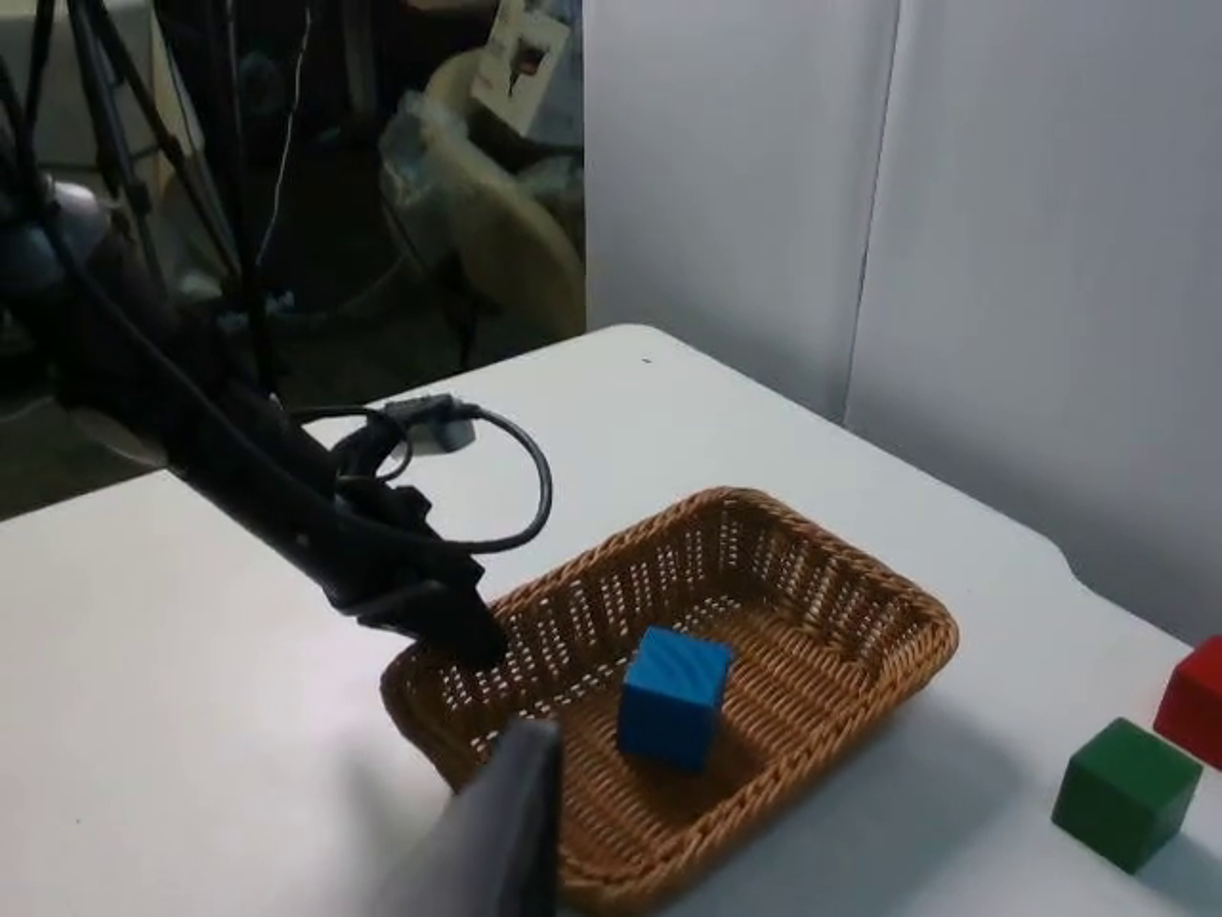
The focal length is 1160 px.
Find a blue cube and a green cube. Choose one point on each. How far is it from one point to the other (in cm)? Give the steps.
Blue cube: pixel (673, 696), depth ~ 61.9 cm
Green cube: pixel (1121, 789), depth ~ 59.5 cm
Gap in the image plane ~ 22.9 cm
Depth gap = 61.9 - 59.5 = 2.4 cm
Straight-line distance = sqrt(gap in the image plane**2 + depth gap**2) = sqrt(22.9**2 + 2.4**2) = 23.0 cm
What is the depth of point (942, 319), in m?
0.94
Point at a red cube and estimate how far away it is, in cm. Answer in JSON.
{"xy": [1196, 703], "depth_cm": 67.3}
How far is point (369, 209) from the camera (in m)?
2.98
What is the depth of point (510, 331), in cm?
243.4
